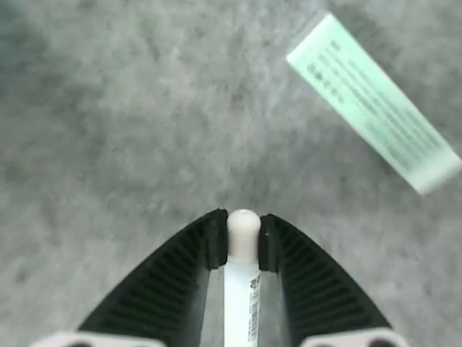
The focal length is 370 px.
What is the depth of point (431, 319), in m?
0.152
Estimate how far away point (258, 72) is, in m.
0.114
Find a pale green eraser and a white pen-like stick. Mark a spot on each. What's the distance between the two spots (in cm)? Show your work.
Pale green eraser: pixel (388, 114), depth ≈ 11.2 cm
White pen-like stick: pixel (241, 270), depth ≈ 12.5 cm
Gap across the image ≈ 6.8 cm
Depth gap = 12.5 - 11.2 = 1.3 cm
Total distance = sqrt(gap across the image^2 + depth gap^2) = sqrt(6.8^2 + 1.3^2) = 6.9 cm
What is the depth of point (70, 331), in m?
0.160
